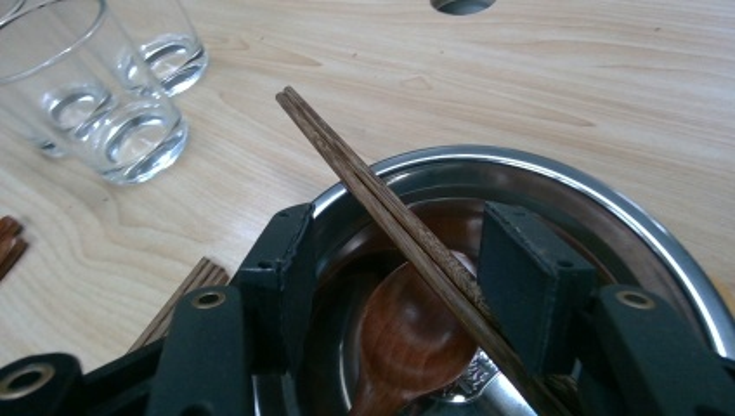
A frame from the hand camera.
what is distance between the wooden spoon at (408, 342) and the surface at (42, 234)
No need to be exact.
236 millimeters
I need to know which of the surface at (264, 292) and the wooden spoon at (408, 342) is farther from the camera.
The wooden spoon at (408, 342)
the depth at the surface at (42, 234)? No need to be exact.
228 millimeters
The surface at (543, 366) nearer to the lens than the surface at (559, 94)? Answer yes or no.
Yes
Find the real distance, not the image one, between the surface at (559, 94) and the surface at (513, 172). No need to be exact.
108 millimeters
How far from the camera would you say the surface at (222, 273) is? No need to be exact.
186 millimeters
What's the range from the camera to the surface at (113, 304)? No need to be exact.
192 millimeters
